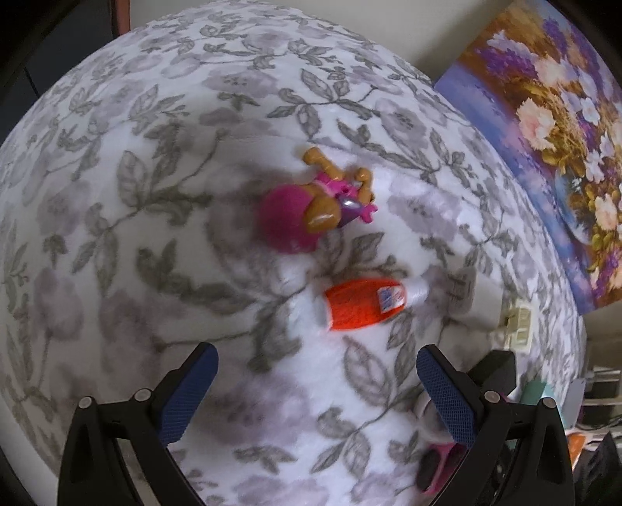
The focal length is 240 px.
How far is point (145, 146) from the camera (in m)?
0.125
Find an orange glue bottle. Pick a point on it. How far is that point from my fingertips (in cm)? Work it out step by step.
Where the fingertips would meet: pixel (314, 336), depth ≈ 13.1 cm
Orange glue bottle: pixel (361, 303), depth ≈ 12.7 cm
Ahead = object depth - fingertip depth = 12.7 - 13.1 = -0.4 cm
Right of the fingertips ≈ 2.6 cm
Down from the fingertips ≈ -1.9 cm
Total distance = √(ahead² + right² + down²) = √((-0.4)² + 2.6² + (-1.9)²) = 3.2 cm
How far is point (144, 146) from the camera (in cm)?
12.5
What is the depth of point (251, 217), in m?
0.139
